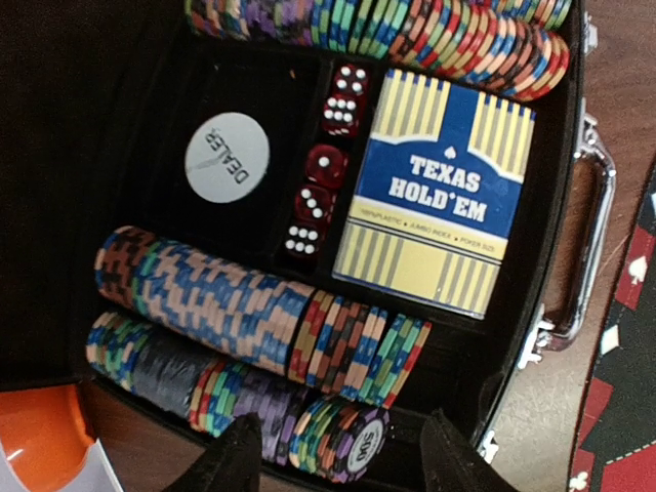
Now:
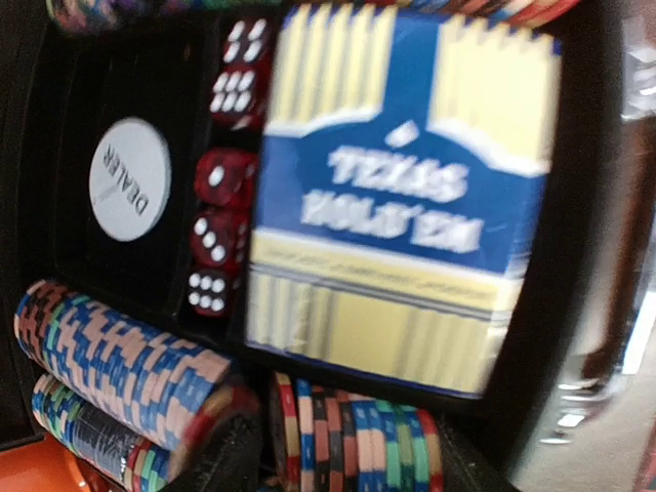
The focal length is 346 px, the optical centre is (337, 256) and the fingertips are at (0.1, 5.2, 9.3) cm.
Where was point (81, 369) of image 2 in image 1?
[181, 290]
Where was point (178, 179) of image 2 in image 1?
[275, 163]
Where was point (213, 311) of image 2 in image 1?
[305, 253]
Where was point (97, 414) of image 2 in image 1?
[169, 342]
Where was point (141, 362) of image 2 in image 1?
[246, 282]
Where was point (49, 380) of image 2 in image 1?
[112, 317]
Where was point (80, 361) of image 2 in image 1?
[182, 283]
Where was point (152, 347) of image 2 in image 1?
[253, 275]
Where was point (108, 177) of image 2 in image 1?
[209, 151]
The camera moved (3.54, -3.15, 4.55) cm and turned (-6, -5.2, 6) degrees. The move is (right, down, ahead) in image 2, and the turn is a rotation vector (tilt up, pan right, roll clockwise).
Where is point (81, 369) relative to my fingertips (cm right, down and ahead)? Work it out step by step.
Match in image 1: (181, 290)
Lens distortion: too large to triangulate
Depth ≈ 8.6 cm
Right of the camera ≈ -8.2 cm
Down from the camera ≈ 3.6 cm
From the fingertips = (right, down, depth) - fingertips = (-8.2, 3.6, 8.6) - (0.1, 5.2, 9.3) = (-8.3, -1.6, -0.7) cm
Would the fingertips close on that exact spot? no
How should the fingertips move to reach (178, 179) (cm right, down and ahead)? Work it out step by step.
Match in image 1: (275, 163)
Lens distortion: too large to triangulate
Depth ≈ 11.1 cm
Right of the camera ≈ -5.6 cm
Down from the camera ≈ -2.7 cm
From the fingertips = (right, down, depth) - fingertips = (-5.6, -2.7, 11.1) - (0.1, 5.2, 9.3) = (-5.7, -7.9, 1.8) cm
Would the fingertips close on that exact spot? no
